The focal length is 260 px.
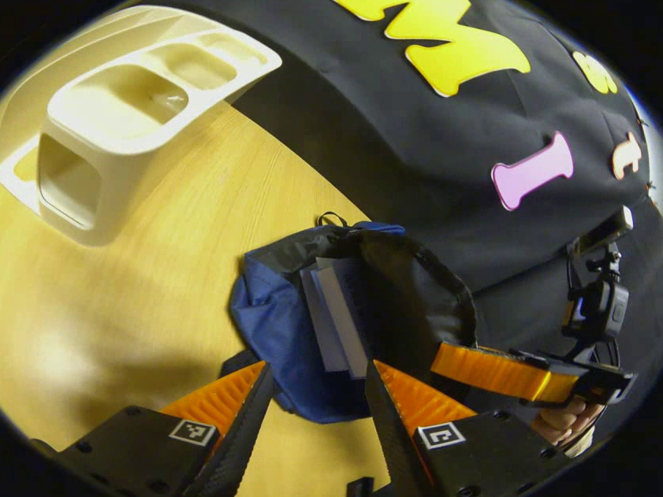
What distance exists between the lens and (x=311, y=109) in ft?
1.362

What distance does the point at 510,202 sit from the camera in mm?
546

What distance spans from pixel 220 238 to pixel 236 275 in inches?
1.91

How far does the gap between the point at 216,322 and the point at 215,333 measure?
1.2 centimetres

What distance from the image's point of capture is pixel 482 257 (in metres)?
0.698

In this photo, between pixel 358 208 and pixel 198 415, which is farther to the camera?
pixel 358 208

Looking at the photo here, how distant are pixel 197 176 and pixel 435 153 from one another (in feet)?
1.531

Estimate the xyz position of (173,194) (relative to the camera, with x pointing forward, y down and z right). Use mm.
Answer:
(219, -67, -165)

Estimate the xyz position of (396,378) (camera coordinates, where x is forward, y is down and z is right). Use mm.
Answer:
(109, 75, 34)

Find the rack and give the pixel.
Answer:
(124, 104)

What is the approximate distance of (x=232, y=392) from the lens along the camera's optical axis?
9.1 centimetres

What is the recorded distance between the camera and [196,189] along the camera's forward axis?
246 millimetres

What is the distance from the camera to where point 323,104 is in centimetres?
40.5

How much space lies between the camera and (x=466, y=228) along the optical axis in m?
0.643

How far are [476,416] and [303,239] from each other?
0.281 metres

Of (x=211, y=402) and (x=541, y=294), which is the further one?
(x=541, y=294)

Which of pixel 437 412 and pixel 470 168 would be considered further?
pixel 470 168

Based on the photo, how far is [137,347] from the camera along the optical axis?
138mm

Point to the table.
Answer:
(85, 324)

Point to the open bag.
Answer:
(286,324)
